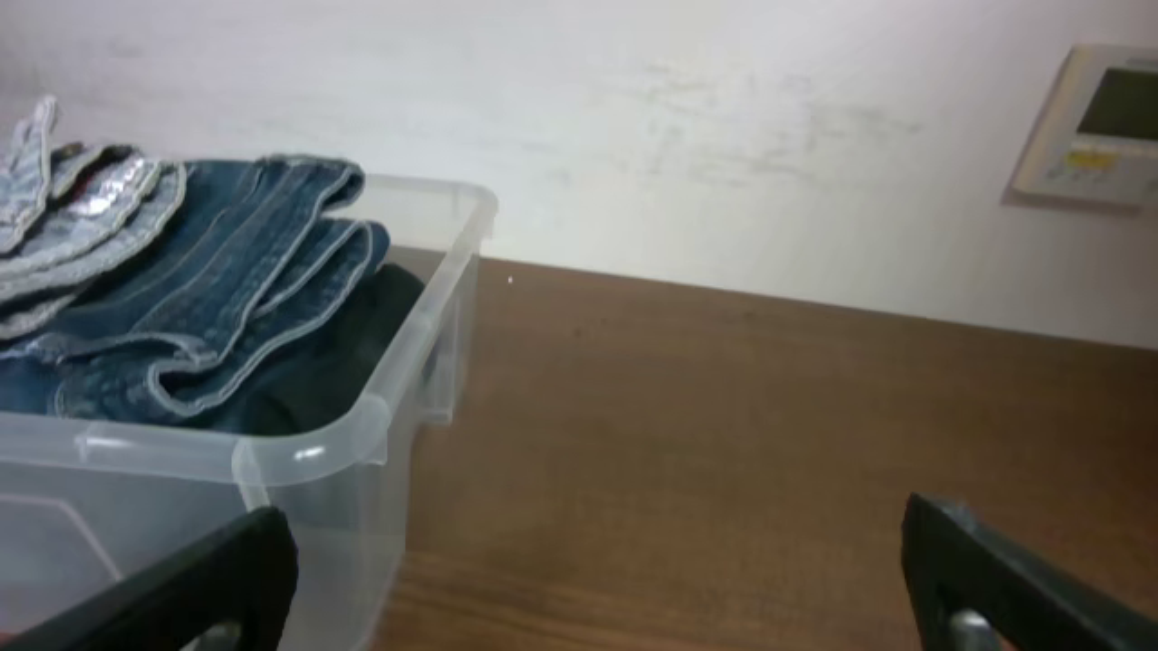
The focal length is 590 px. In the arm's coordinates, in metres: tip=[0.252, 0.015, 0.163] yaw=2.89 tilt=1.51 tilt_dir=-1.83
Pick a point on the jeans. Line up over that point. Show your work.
Jeans: at (250, 270)
Going straight down, the gripper lands: below the picture
Error right in the picture ≈ -0.151 m
Error up in the picture ≈ 0.189 m
Picture right, in the arm's axes = (cos(yaw), sin(yaw)) = (cos(2.89), sin(2.89)) = (-0.969, 0.249)
Picture up, in the arm's axes = (-sin(yaw), cos(yaw)) = (-0.249, -0.969)
Move = error right · picture right + error up · picture up = -0.151 · (-0.969, 0.249) + 0.189 · (-0.249, -0.969) = (0.099, -0.221) m
Goal = tip + move = (0.252, 0.015) + (0.099, -0.221) = (0.351, -0.206) m
Length of the move = √(0.099² + (-0.221)²) = 0.242 m
Lined up before the move (within 0.02 m)? 0.242 ≥ 0.02, so no
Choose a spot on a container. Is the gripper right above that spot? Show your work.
Container: at (118, 490)
Going straight down, the gripper lands: below the picture
Error right in the picture ≈ -0.136 m
Error up in the picture ≈ 0.068 m
Picture right, in the arm's axes = (cos(yaw), sin(yaw)) = (cos(2.89), sin(2.89)) = (-0.969, 0.249)
Picture up, in the arm's axes = (-sin(yaw), cos(yaw)) = (-0.249, -0.969)
Move = error right · picture right + error up · picture up = -0.136 · (-0.969, 0.249) + 0.068 · (-0.249, -0.969) = (0.115, -0.100) m
Goal = tip + move = (0.252, 0.015) + (0.115, -0.100) = (0.367, -0.085) m
Length of the move = √(0.115² + (-0.100)²) = 0.152 m
Lined up (within 0.02 m)? 0.152 ≥ 0.02, so no
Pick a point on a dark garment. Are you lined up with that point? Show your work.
Dark garment: at (303, 387)
Going straight down, the gripper lands: below the picture
Error right in the picture ≈ -0.110 m
Error up in the picture ≈ 0.141 m
Picture right, in the arm's axes = (cos(yaw), sin(yaw)) = (cos(2.89), sin(2.89)) = (-0.969, 0.249)
Picture up, in the arm's axes = (-sin(yaw), cos(yaw)) = (-0.249, -0.969)
Move = error right · picture right + error up · picture up = -0.110 · (-0.969, 0.249) + 0.141 · (-0.249, -0.969) = (0.071, -0.164) m
Goal = tip + move = (0.252, 0.015) + (0.071, -0.164) = (0.323, -0.149) m
Length of the move = √(0.071² + (-0.164)²) = 0.179 m
Lined up (within 0.02 m)? 0.179 ≥ 0.02, so no
